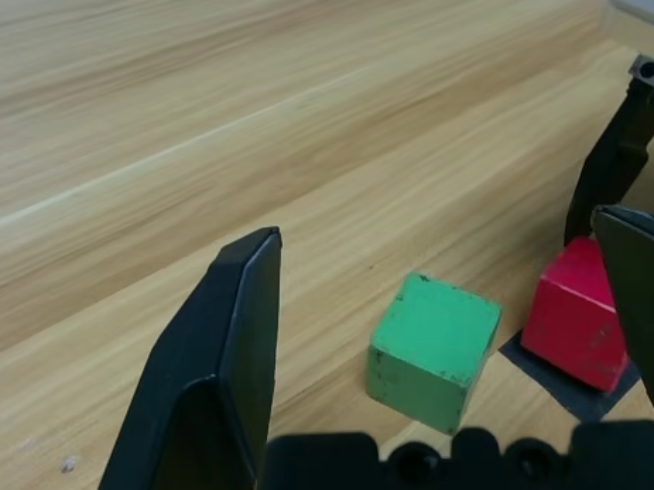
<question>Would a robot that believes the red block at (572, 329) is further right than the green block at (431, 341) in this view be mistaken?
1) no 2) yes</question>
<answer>1</answer>
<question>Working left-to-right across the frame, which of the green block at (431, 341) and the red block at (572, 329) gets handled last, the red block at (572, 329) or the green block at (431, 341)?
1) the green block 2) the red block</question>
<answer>2</answer>
